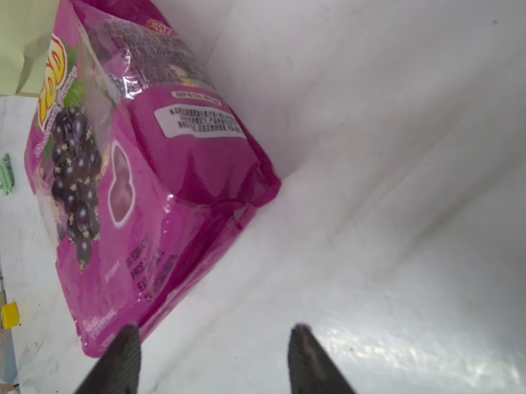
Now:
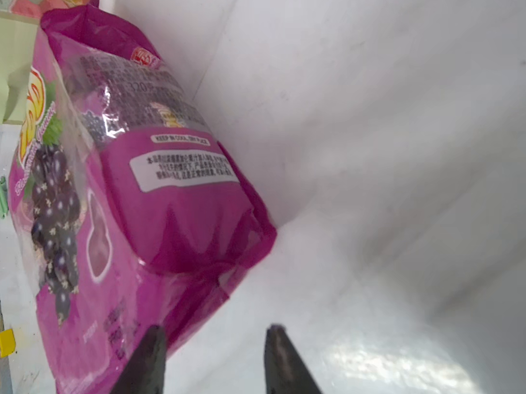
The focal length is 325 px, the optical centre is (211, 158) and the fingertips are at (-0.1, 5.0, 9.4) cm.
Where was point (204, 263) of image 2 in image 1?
[220, 200]
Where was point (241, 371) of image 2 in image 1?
[247, 311]
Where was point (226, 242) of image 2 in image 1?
[237, 188]
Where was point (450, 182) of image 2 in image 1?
[433, 126]
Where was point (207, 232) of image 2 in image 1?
[220, 179]
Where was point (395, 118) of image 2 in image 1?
[387, 74]
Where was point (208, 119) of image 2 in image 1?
[217, 85]
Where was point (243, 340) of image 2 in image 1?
[249, 283]
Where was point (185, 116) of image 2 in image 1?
[199, 78]
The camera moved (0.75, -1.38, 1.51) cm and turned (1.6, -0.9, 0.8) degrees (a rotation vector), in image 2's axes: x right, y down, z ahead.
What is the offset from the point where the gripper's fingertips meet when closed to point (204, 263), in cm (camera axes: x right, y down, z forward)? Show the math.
In image 1: (220, 200)
Lens distortion: small
Without the rotation = (220, 200) rotated by (-1.6, 0.9, -0.8) degrees = (226, 209)
Shift in y = 209 − 263 = -54 px
Pixels from centre = 209 − 158 = 51 px
Depth = (focal length × move down − pixels from centre × move ahead) / shift = (325 × (-1.38) − 51 × 1.51) / (-54) = (-448.5 − 77.01) / (-54) = -525.51 / (-54) = 9.7 cm
Right of the camera ≈ -0.2 cm
Down from the camera ≈ 2.9 cm
Offset = (right, down, depth) − fingertips = (-0.2, 2.9, 9.7) − (-0.1, 5.0, 9.4) = (-0.1, -2.1, 0.3) cm
Between the fingers? maybe
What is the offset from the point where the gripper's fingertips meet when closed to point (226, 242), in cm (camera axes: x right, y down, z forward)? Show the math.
In image 1: (237, 188)
Lens distortion: small
Without the rotation = (237, 188) rotated by (-1.6, 0.9, -0.8) degrees = (243, 197)
Shift in y = 197 − 242 = -45 px
Pixels from centre = 197 − 158 = 39 px
Depth = (focal length × move down − pixels from centre × move ahead) / shift = (325 × (-1.38) − 39 × 1.51) / (-45) = (-448.5 − 58.89) / (-45) = -507.39 / (-45) = 11.3 cm
Right of the camera ≈ 0.5 cm
Down from the camera ≈ 2.7 cm
Offset = (right, down, depth) − fingertips = (0.5, 2.7, 11.3) − (-0.1, 5.0, 9.4) = (0.6, -2.3, 1.9) cm
Between the fingers? no
